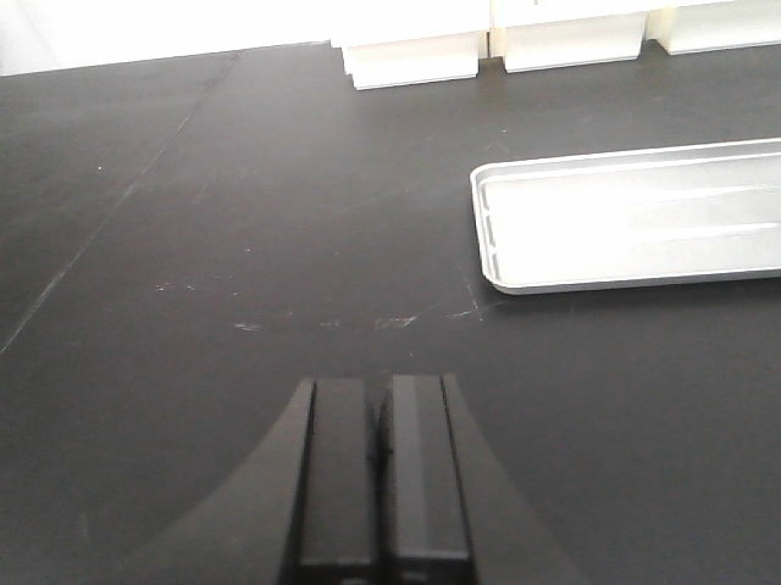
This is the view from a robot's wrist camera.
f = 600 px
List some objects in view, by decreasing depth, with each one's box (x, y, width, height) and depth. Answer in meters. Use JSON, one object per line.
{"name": "white plastic bin", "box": [332, 0, 157, 89], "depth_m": 0.583}
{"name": "white plastic bin", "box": [491, 0, 164, 72], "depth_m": 0.563}
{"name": "white plastic bin", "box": [648, 0, 133, 55], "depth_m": 0.552}
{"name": "silver metal tray", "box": [471, 138, 310, 156], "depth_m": 0.365}

